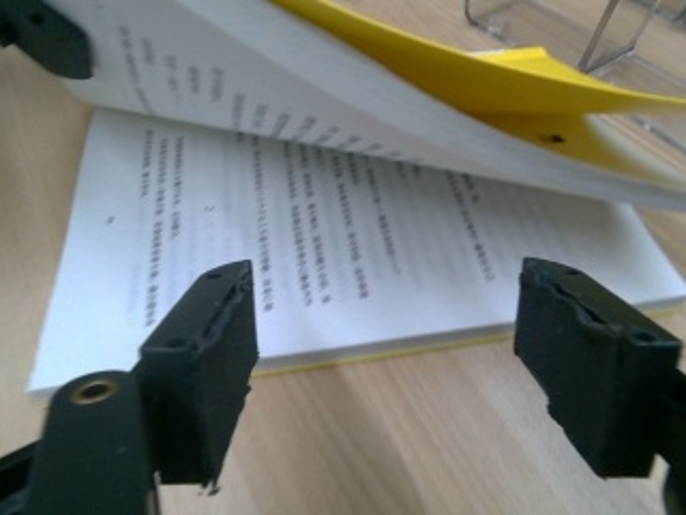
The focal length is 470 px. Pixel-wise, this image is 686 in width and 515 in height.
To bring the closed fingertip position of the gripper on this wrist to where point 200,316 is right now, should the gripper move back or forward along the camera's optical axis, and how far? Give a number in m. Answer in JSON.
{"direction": "back", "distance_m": 0.034}

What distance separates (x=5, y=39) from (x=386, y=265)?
143 millimetres

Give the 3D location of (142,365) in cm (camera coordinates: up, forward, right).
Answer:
(-1.6, 7.0, -3.0)

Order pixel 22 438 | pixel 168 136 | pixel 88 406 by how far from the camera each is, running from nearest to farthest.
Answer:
pixel 88 406 → pixel 22 438 → pixel 168 136

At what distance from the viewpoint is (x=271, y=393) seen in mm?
151

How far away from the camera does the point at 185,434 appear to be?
0.071 m

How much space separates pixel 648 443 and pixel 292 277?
0.125 meters

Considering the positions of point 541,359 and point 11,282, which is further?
point 11,282

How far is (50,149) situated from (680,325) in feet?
0.886

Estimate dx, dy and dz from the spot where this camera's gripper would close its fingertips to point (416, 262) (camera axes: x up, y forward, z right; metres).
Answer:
(0.004, 0.067, 0.018)

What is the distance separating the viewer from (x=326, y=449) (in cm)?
14.2

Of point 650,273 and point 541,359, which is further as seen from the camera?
point 650,273

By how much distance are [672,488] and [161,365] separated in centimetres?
7.5

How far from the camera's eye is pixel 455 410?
0.149m

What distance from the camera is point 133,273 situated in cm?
17.6

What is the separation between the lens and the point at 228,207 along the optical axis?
0.194m

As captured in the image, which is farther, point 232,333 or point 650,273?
point 650,273

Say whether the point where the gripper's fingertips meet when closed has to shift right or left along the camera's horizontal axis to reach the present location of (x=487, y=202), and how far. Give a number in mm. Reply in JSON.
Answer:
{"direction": "right", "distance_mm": 51}

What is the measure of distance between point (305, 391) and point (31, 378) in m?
0.091

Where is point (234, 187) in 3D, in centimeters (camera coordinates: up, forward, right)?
(3.0, 20.0, -4.6)

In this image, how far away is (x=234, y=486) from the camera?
136 mm

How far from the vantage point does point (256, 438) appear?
0.144m

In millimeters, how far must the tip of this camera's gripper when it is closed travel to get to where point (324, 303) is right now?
60

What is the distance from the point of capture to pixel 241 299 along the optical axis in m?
0.089

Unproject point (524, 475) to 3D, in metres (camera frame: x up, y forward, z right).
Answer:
(-0.065, 0.139, 0.054)

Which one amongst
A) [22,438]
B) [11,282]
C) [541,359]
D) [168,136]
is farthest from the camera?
[168,136]

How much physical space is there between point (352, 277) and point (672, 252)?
5.07 inches
